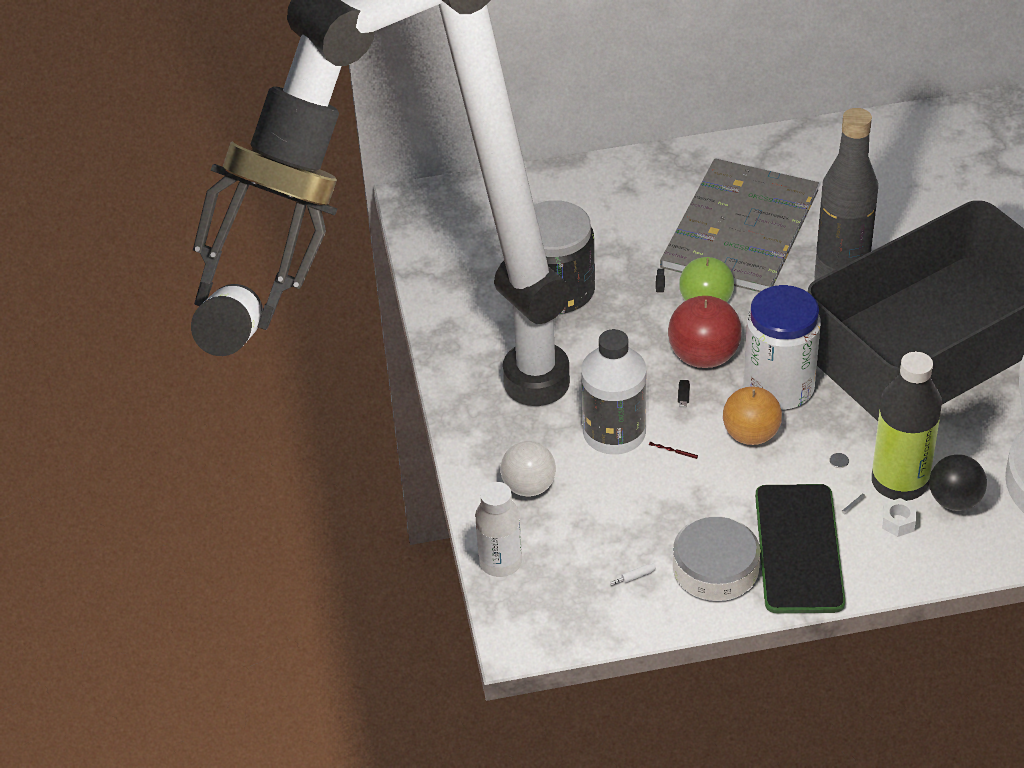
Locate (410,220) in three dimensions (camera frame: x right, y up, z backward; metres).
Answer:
(-0.120, 0.193, -2.372)

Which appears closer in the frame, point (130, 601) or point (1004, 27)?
point (1004, 27)

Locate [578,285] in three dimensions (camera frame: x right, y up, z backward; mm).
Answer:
(73, 109, -2223)

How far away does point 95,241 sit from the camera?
3398 mm

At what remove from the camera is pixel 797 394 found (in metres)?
2.116

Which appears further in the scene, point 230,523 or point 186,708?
point 230,523

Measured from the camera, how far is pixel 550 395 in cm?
214.3

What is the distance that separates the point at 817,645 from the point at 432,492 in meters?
0.575

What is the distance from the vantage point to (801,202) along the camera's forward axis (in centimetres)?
234.5

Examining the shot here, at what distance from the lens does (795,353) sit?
206.9 cm

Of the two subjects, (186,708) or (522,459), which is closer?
(522,459)

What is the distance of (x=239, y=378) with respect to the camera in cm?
315.8

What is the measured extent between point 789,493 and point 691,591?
163mm

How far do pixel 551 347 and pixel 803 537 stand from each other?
335mm

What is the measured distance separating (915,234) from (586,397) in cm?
42.6

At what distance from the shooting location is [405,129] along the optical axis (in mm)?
2370

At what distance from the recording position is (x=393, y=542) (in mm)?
2913
